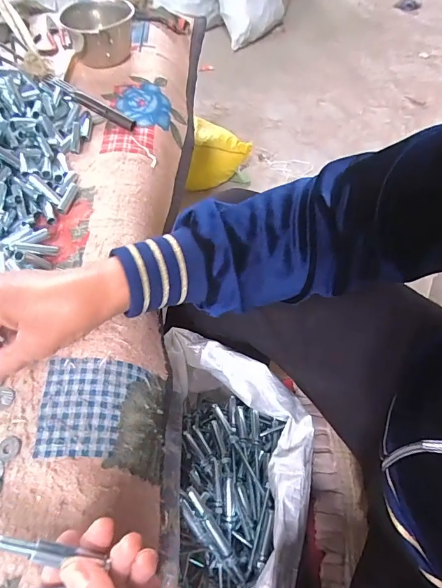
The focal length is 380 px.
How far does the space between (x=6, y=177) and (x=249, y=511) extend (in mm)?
492

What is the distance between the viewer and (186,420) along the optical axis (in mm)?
549

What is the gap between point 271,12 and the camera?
1.921 m

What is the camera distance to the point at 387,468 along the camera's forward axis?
0.344 metres

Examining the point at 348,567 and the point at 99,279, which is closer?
the point at 99,279

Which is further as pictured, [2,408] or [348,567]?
[348,567]

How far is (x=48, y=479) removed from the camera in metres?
0.272

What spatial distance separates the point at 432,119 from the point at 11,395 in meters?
1.939

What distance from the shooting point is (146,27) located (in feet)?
2.380

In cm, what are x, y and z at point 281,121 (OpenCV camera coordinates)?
(23.2, -66.9, 154.3)

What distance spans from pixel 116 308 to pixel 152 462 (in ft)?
0.479

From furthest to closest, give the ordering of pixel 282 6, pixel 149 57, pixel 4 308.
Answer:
pixel 282 6
pixel 149 57
pixel 4 308

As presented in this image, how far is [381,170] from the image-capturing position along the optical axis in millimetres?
285

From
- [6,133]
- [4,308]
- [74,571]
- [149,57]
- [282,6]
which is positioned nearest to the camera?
[74,571]

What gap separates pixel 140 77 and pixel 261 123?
1019 millimetres

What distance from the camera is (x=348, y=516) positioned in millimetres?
436

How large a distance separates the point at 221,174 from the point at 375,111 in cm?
77.2

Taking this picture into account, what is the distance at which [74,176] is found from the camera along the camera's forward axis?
1.578 feet

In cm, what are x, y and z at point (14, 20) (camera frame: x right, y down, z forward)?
(-34.6, -45.7, 64.4)

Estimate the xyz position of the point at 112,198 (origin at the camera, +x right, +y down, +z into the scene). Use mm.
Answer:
(-131, -113, 456)

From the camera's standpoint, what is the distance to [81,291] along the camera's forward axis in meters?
0.270

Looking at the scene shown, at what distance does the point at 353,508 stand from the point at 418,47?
2.277 meters

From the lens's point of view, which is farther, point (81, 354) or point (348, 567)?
point (348, 567)
